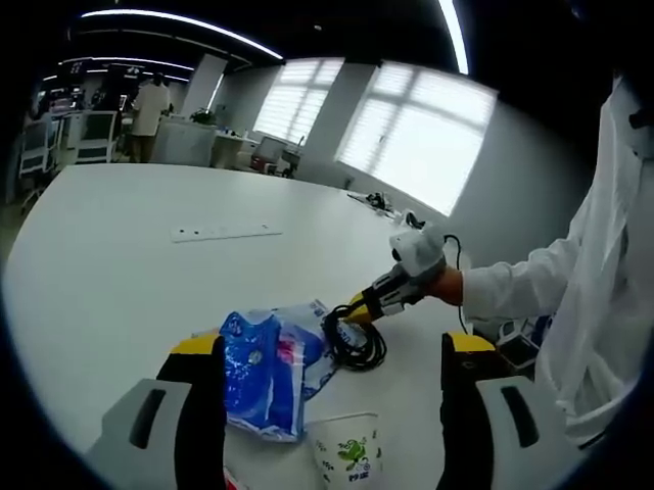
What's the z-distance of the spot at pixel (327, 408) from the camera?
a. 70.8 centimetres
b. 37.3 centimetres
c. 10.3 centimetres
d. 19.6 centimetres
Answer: d
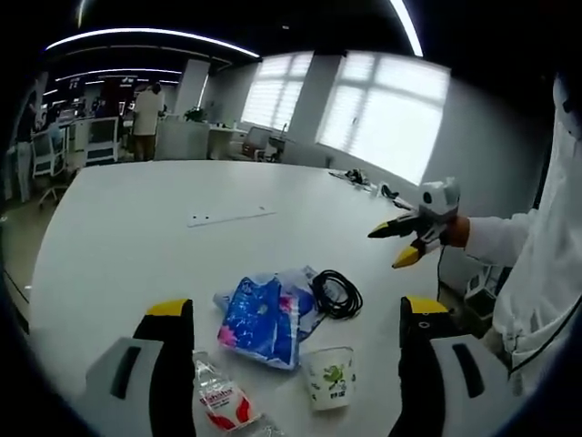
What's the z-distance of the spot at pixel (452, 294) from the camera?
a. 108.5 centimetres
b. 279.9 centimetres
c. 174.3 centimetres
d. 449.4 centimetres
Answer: c
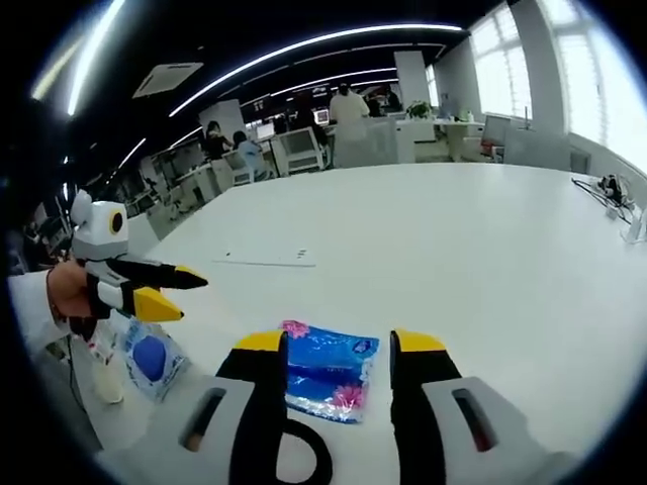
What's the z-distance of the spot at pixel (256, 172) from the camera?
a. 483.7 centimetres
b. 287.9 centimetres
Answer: b
